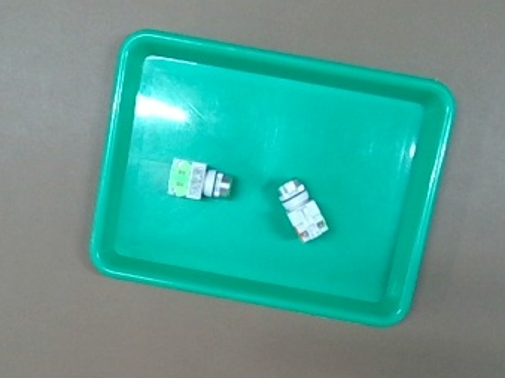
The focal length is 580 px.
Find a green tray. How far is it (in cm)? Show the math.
Location: (270, 118)
Edge pixels: (105, 150), (432, 207)
Span in the image = √((432 − 105)² + (207 − 150)²) = 332 px
Actual span ≈ 33.7 cm
Depth = focal length × actual span ÷ span in the image = 580 × 33.7 ÷ 332 = 58.9 cm
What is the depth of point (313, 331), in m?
0.630
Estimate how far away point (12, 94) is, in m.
0.607
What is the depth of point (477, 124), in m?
0.590
